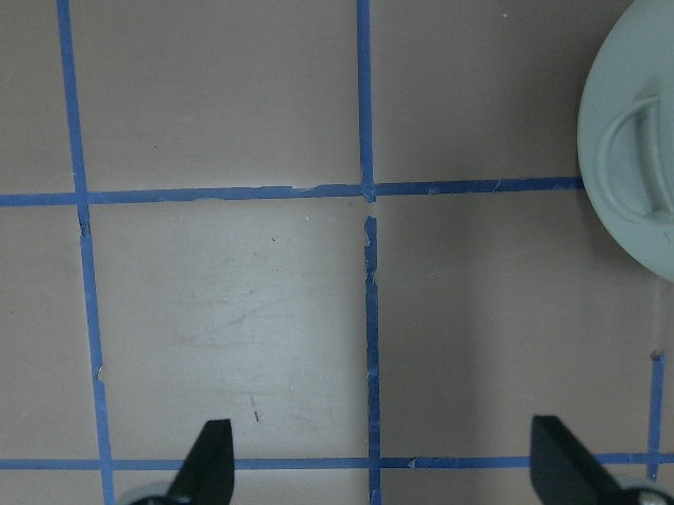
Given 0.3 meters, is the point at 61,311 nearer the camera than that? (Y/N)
N

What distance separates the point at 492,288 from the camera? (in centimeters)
approximately 40.5 centimeters

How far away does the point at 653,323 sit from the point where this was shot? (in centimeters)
approximately 40.4 centimeters

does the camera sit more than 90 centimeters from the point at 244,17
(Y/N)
N

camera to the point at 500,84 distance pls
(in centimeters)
approximately 38.4 centimeters

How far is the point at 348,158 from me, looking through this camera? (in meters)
approximately 0.395 meters

